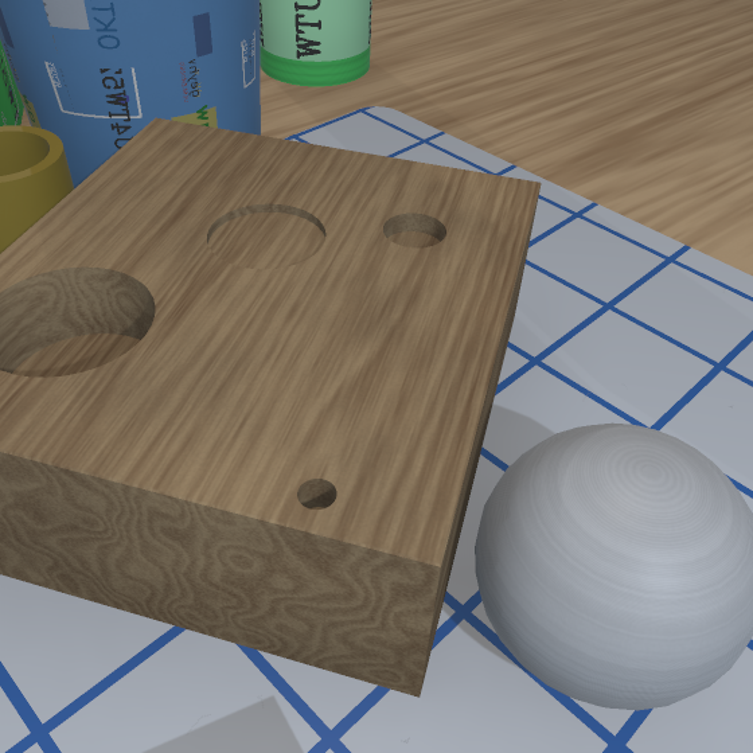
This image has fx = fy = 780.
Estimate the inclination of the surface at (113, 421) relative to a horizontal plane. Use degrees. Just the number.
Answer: 0
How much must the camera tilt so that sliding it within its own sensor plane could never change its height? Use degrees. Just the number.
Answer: 47
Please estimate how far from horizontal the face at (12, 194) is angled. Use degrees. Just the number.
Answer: 90
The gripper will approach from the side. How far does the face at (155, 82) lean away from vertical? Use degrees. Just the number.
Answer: 3
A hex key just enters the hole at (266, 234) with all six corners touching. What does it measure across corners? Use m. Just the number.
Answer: 0.04
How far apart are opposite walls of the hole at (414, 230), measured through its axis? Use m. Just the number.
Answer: 0.02
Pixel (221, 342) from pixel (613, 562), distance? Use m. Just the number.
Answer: 0.11
